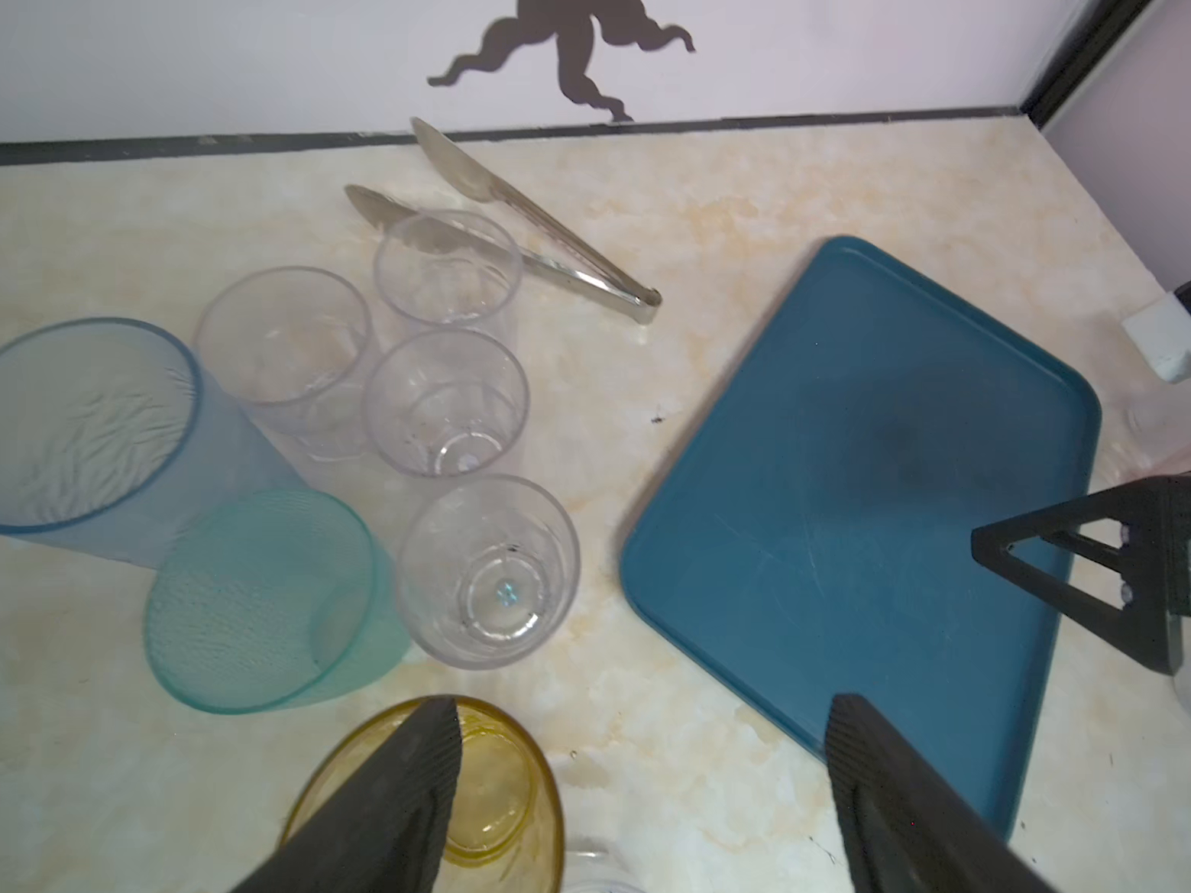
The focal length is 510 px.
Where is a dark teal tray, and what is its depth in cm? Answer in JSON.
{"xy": [896, 425], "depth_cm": 40.2}
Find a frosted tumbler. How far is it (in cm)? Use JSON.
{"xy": [86, 444], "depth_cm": 22.8}
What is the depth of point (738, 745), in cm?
29.9
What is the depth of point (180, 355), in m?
0.205
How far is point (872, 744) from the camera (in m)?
0.079
